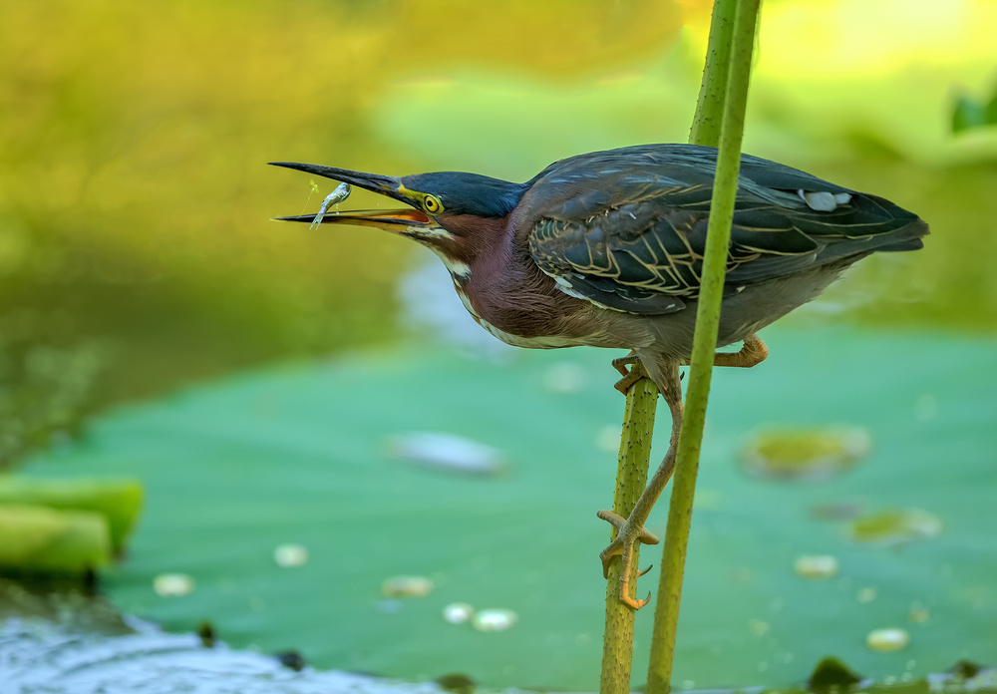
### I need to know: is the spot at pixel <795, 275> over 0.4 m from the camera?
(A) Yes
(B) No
(A)

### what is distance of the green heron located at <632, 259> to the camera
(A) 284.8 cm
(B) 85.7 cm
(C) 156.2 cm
(B)

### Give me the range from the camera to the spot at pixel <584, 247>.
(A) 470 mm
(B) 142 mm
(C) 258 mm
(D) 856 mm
(D)

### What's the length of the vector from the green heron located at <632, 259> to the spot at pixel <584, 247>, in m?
0.029 m

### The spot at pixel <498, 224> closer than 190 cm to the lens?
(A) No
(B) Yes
(B)

